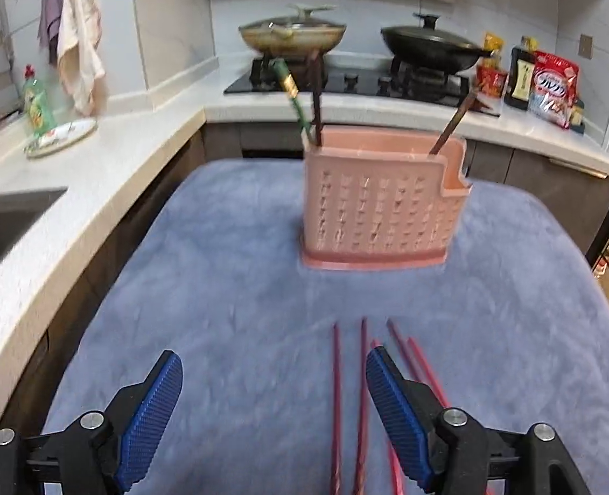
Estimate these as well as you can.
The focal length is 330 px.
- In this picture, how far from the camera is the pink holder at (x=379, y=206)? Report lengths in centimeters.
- 33.2 centimeters
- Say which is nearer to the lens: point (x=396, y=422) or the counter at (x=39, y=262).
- point (x=396, y=422)
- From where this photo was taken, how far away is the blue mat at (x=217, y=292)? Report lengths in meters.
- 0.347 meters
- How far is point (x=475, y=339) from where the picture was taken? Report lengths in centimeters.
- 31.1 centimeters
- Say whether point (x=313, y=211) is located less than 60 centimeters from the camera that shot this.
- yes
